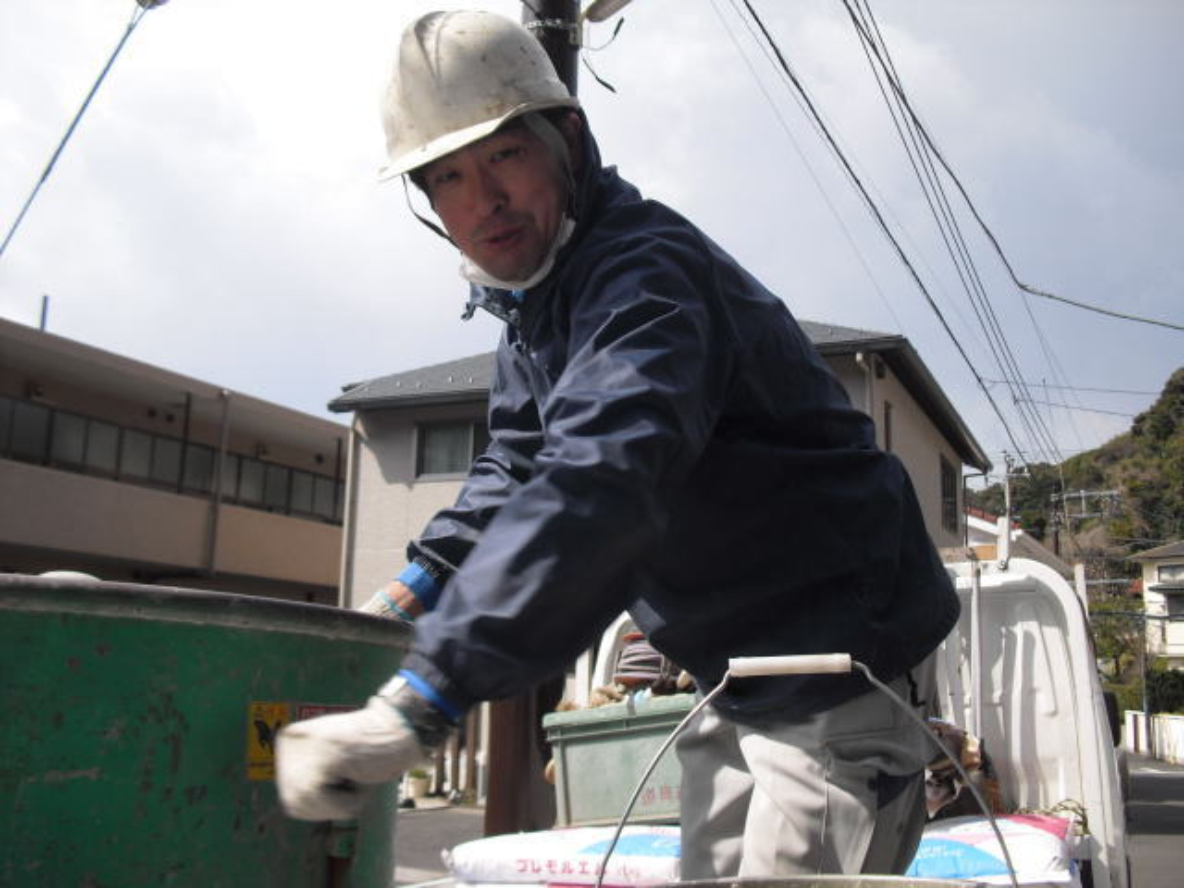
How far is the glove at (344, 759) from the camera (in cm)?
110.0
